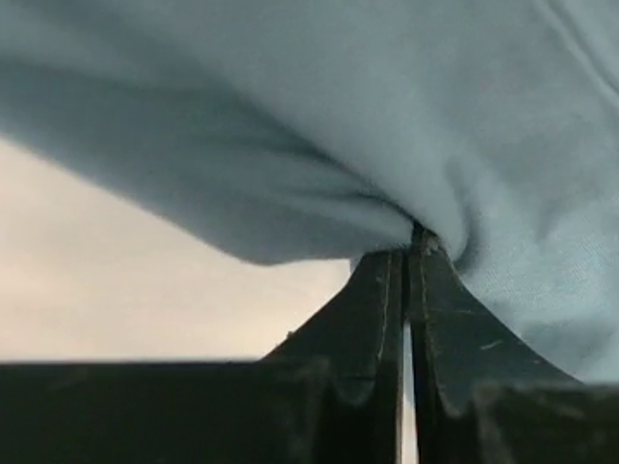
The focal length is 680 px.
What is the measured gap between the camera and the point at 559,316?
167mm

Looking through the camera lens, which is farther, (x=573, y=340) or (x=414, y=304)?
(x=573, y=340)

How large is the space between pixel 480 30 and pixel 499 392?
0.344 feet

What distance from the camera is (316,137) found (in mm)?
136

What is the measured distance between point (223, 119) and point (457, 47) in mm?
49

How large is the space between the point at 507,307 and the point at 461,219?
30 millimetres

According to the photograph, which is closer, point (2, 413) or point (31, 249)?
point (2, 413)

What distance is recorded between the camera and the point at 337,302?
10.3 cm

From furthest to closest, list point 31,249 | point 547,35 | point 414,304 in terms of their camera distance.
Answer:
point 31,249
point 547,35
point 414,304

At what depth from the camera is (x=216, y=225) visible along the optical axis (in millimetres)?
151

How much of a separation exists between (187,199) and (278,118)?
2.8 centimetres

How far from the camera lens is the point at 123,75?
0.436 ft

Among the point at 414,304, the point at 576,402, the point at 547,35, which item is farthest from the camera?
the point at 547,35

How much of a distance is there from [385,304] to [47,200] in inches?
3.24

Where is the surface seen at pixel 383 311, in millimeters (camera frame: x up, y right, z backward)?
(-11, 11, -98)

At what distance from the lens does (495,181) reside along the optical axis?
0.144 meters

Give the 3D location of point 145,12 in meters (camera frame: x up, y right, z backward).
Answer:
(0.040, -0.030, -0.124)

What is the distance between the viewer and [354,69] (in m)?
0.128

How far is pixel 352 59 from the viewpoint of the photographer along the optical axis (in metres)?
0.127

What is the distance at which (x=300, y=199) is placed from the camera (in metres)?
0.147

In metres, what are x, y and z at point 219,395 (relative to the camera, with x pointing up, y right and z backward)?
(-0.008, -0.004, -0.035)

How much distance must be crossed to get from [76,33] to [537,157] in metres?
0.095

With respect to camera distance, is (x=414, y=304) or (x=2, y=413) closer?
(x=2, y=413)
